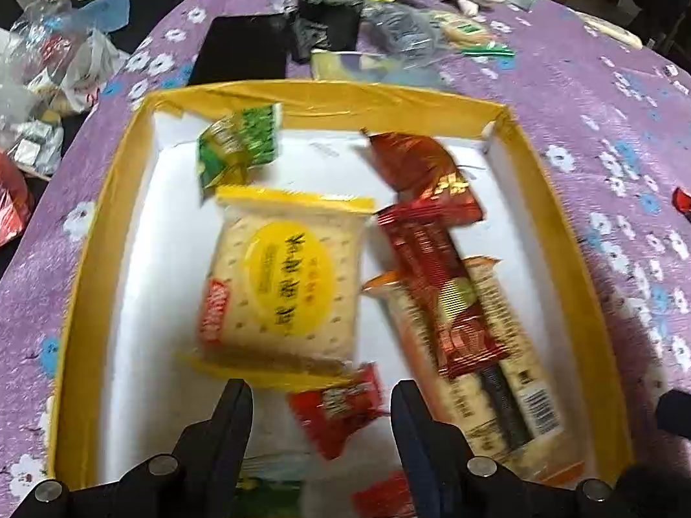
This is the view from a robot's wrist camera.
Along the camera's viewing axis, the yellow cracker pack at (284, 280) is 6.9 inches out.
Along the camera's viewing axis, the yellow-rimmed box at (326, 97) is 8.6 inches out.
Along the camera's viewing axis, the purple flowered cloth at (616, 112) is 12.4 inches out.
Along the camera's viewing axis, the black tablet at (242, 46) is 11.4 inches out.
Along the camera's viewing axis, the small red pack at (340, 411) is 6.1 inches out.
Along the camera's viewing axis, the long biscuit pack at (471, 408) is 6.0 inches out.
